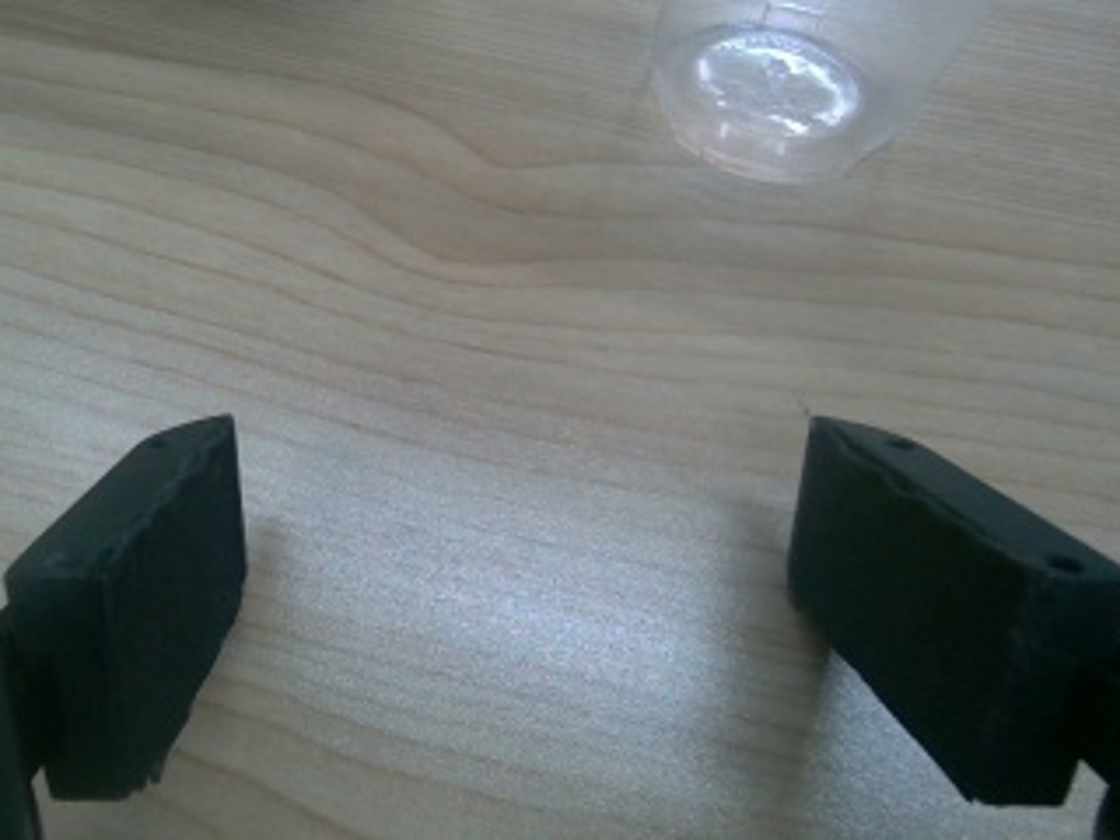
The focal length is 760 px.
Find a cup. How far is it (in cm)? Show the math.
Location: (792, 78)
Edges: (659, 91), (925, 91)
Apparent span = 925 − 659 = 266 px
Physical span ≈ 5.4 cm
Depth = focal length × physical span / apparent span = 760 × 5.4 / 266 = 15.4 cm
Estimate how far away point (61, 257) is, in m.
0.132
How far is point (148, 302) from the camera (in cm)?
12.7
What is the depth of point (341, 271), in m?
0.130
